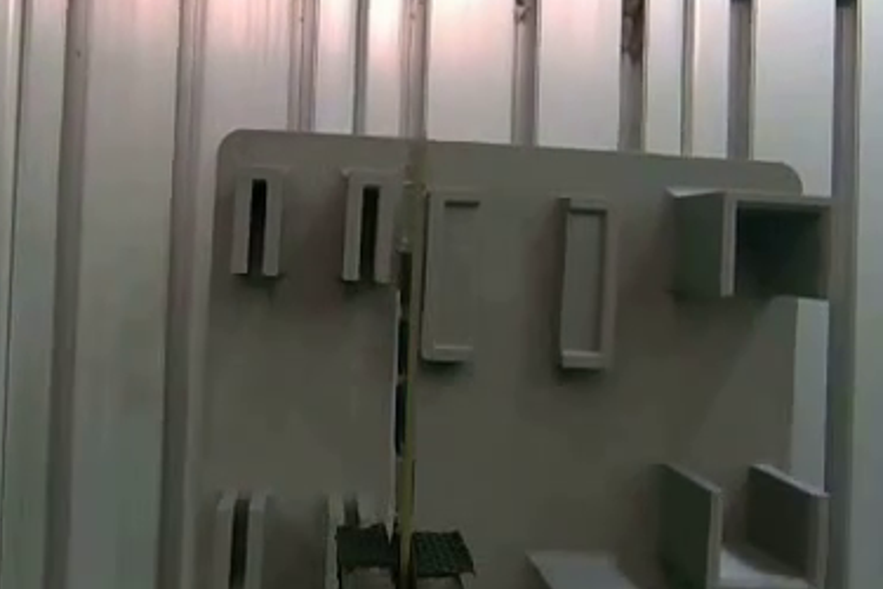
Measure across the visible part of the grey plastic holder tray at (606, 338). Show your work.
True size ~ 20.5 cm
Edge pixels: (206, 385), (790, 391)
Apparent size = sqrt((790 - 206)**2 + (391 - 385)**2) = 584 px
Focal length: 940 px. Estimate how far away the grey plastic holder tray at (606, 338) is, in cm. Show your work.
Distance = focal length * true size / apparent size = 940 * 20.5 / 584 = 33.0 cm
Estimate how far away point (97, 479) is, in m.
0.324
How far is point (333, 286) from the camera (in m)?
0.321
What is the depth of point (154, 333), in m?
0.327
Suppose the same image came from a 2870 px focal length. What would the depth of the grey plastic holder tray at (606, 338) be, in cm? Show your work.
Distance = focal length * true size / apparent size = 2870 * 20.5 / 584 = 100.7 cm
